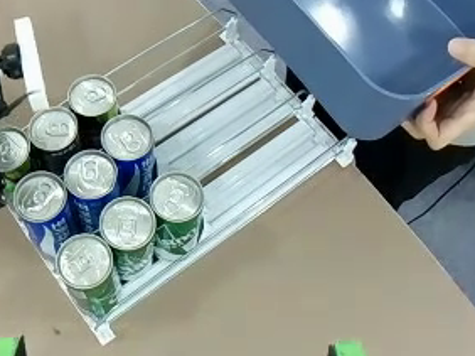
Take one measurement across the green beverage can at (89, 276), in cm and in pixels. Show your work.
Physical size ≈ 4.6 cm
Edge pixels: (68, 287), (113, 265)
Size in the image = √((113 − 68)² + (287 − 265)²) = 50 px
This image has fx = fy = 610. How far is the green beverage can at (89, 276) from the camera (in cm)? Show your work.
Depth = focal length × physical size ÷ size in the image = 610 × 4.6 ÷ 50 = 56.1 cm
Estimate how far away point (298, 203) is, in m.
0.715
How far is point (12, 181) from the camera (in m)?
0.610
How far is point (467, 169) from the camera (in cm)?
173.2
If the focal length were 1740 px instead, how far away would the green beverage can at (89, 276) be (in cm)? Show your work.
Depth = focal length × physical size ÷ size in the image = 1740 × 4.6 ÷ 50 = 160.1 cm
